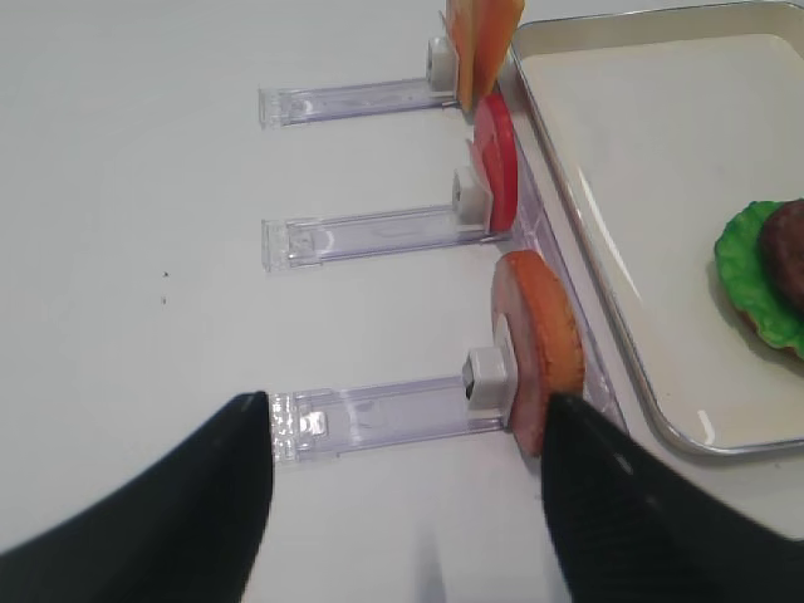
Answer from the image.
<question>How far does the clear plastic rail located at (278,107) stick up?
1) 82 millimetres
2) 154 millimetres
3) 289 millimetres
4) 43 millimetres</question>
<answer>4) 43 millimetres</answer>
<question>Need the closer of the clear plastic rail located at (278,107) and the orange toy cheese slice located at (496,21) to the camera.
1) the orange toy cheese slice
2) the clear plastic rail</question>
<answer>1) the orange toy cheese slice</answer>
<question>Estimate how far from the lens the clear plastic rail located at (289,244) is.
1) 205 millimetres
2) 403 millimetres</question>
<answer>2) 403 millimetres</answer>
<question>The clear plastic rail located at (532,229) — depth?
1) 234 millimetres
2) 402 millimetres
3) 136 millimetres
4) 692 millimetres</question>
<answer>2) 402 millimetres</answer>
